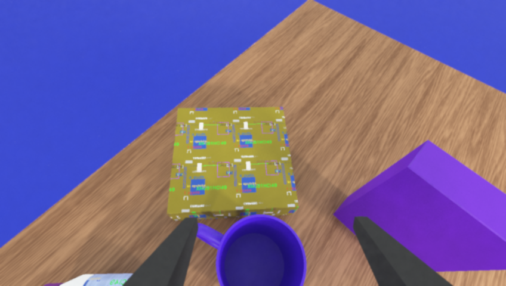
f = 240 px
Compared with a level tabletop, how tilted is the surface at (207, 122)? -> 0°
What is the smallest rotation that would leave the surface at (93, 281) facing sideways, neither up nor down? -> 43°
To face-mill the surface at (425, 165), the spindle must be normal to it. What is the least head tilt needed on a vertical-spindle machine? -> 0°
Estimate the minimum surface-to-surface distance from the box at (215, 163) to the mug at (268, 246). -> 15 millimetres
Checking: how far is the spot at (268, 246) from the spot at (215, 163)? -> 111 millimetres
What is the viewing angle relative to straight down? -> 29°
